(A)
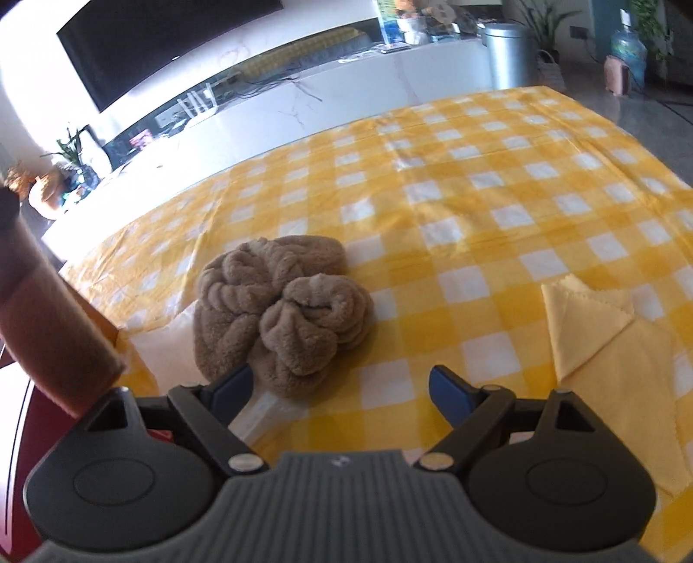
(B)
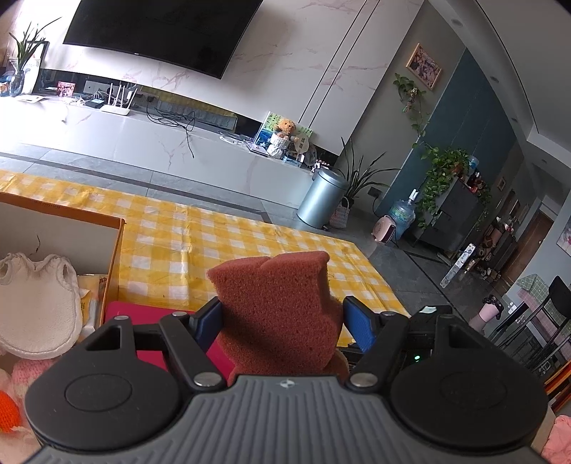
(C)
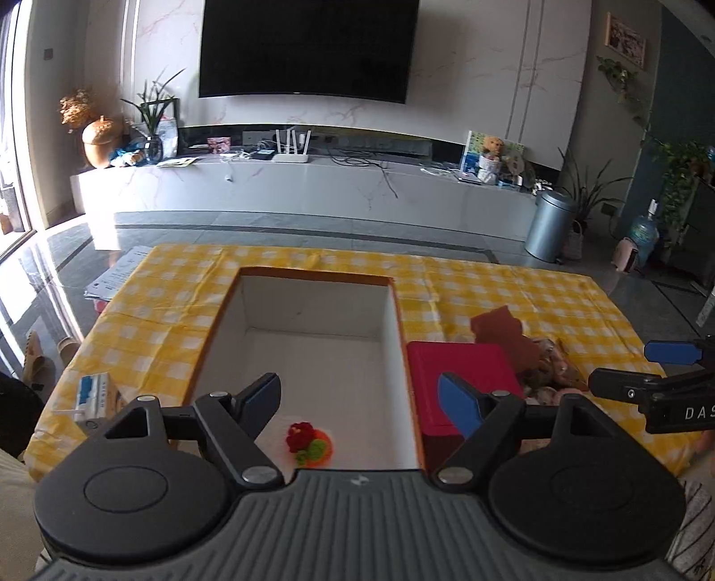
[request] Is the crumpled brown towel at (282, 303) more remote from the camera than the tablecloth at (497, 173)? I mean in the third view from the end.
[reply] No
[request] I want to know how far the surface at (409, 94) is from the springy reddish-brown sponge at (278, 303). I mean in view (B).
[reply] Around 2600 millimetres
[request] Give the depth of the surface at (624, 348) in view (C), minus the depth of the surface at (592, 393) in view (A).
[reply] 423 millimetres
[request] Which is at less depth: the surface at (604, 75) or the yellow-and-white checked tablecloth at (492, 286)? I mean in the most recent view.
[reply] The yellow-and-white checked tablecloth at (492, 286)
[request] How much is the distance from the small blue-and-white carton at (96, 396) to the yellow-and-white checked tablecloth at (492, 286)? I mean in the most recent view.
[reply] Around 713 millimetres
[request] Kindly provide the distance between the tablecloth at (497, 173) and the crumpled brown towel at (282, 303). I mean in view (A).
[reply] Around 234 millimetres
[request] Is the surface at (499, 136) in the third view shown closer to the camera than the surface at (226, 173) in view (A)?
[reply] No
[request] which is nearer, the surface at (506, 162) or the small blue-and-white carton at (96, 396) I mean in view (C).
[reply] The small blue-and-white carton at (96, 396)
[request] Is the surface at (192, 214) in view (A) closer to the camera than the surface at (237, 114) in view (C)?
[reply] Yes
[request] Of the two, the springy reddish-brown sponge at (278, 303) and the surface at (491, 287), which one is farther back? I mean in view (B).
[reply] The surface at (491, 287)
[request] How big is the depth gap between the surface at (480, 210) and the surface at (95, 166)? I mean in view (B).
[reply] Around 1696 millimetres
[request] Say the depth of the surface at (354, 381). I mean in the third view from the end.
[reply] Around 188 millimetres
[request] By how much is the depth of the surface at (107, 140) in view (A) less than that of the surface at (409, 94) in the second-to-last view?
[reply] 525 millimetres
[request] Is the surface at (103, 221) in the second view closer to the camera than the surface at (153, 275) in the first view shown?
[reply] Yes
